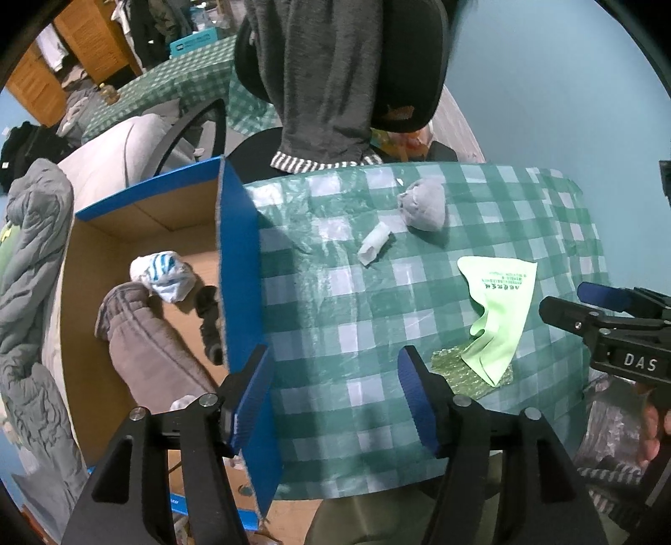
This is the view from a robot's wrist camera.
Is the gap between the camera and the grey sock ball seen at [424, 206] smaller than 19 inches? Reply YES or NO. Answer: YES.
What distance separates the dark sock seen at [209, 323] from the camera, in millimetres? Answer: Estimated at 230 millimetres.
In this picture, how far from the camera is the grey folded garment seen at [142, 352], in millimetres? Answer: Roughly 209 millimetres from the viewpoint.
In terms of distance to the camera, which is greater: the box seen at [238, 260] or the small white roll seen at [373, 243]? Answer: The small white roll.
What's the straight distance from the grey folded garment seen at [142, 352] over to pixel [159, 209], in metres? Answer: It comes to 0.155 metres.
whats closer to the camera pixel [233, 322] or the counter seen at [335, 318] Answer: The nearer one is pixel [233, 322].
